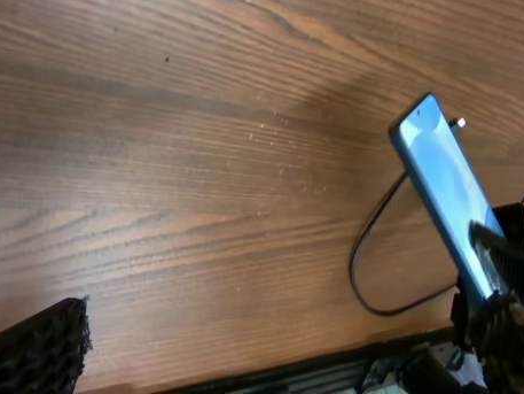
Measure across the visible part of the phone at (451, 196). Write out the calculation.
Actual size: about 13.5 cm
Endpoints: (409, 108), (497, 290)
Size in pixels = sqrt((497 - 409)^2 + (290 - 108)^2) = 202 px
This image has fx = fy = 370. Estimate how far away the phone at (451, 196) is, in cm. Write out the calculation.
Depth = focal length * actual size / size in pixels = 370 * 13.5 / 202 = 24.7 cm
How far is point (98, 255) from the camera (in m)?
0.28
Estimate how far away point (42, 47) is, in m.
0.20
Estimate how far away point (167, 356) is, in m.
0.35
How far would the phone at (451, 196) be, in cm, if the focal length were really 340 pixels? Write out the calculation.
Depth = focal length * actual size / size in pixels = 340 * 13.5 / 202 = 22.7 cm
